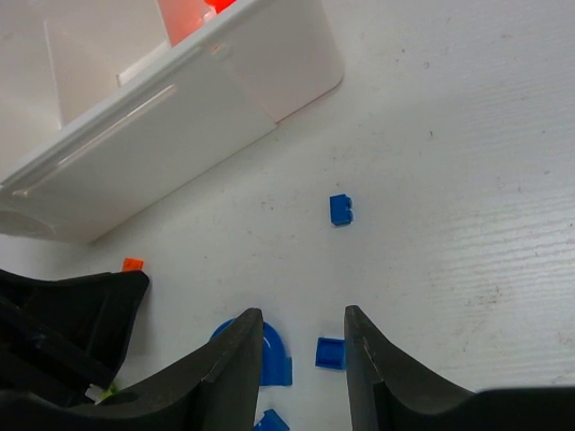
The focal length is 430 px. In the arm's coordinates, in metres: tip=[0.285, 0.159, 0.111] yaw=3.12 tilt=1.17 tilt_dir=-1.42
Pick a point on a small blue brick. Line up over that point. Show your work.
Small blue brick: at (329, 353)
Where the gripper would land: (375, 336)
Error right in the picture: about -0.024 m
Error up in the picture: about -0.009 m
Picture right, in the arm's axes = (cos(yaw), sin(yaw)) = (cos(3.12), sin(3.12)) = (-1.000, 0.022)
Picture up, in the arm's axes = (-sin(yaw), cos(yaw)) = (-0.022, -1.000)
Move = error right * picture right + error up * picture up = -0.024 * (-1.000, 0.022) + (-0.009) * (-0.022, -1.000) = (0.024, 0.008) m
Target = tip + move = (0.285, 0.159) + (0.024, 0.008) = (0.309, 0.167) m
Distance to move = sqrt(0.024^2 + 0.008^2) = 0.025 m
Lined up already (within 0.02 m)? 0.025 >= 0.02, so no
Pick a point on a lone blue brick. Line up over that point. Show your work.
Lone blue brick: at (340, 210)
Where the gripper would land: (375, 336)
Error right in the picture: about -0.014 m
Error up in the picture: about 0.072 m
Picture right, in the arm's axes = (cos(yaw), sin(yaw)) = (cos(3.12), sin(3.12)) = (-1.000, 0.022)
Picture up, in the arm's axes = (-sin(yaw), cos(yaw)) = (-0.022, -1.000)
Move = error right * picture right + error up * picture up = -0.014 * (-1.000, 0.022) + 0.072 * (-0.022, -1.000) = (0.012, -0.072) m
Target = tip + move = (0.285, 0.159) + (0.012, -0.072) = (0.297, 0.087) m
Distance to move = sqrt(0.012^2 + (-0.072)^2) = 0.073 m
Lined up already (within 0.02 m)? 0.073 >= 0.02, so no
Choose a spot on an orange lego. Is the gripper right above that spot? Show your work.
Orange lego: at (134, 263)
Where the gripper would land: (375, 336)
Error right in the picture: about -0.170 m
Error up in the picture: about 0.058 m
Picture right, in the arm's axes = (cos(yaw), sin(yaw)) = (cos(3.12), sin(3.12)) = (-1.000, 0.022)
Picture up, in the arm's axes = (-sin(yaw), cos(yaw)) = (-0.022, -1.000)
Move = error right * picture right + error up * picture up = -0.170 * (-1.000, 0.022) + 0.058 * (-0.022, -1.000) = (0.169, -0.062) m
Target = tip + move = (0.285, 0.159) + (0.169, -0.062) = (0.454, 0.097) m
Distance to move = sqrt(0.169^2 + (-0.062)^2) = 0.180 m
Lined up (within 0.02 m)? 0.180 >= 0.02, so no
